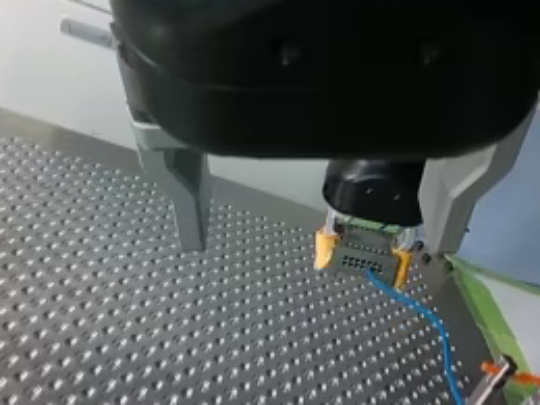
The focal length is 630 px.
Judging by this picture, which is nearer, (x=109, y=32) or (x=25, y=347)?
(x=25, y=347)

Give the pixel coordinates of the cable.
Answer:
[443,337]

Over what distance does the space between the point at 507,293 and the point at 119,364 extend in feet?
1.63

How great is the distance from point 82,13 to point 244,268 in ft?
2.25

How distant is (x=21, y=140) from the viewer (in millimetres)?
629

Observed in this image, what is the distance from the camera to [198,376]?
0.43 metres

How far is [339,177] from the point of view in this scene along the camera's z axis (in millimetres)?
404

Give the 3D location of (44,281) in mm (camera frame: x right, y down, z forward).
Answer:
(-162, 57, 456)

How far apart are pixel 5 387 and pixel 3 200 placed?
207mm

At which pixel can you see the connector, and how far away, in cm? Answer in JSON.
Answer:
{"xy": [358, 258], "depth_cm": 42.6}

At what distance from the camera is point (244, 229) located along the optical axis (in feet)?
2.08

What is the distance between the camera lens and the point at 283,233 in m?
0.66

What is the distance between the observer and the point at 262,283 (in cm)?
55.8

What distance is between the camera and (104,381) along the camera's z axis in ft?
1.30

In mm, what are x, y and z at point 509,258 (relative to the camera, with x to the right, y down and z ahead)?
(313, 73, 823)

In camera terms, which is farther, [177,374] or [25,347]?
[177,374]

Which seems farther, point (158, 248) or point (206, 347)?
point (158, 248)

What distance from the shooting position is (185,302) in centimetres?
49.4

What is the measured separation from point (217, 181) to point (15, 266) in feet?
0.94
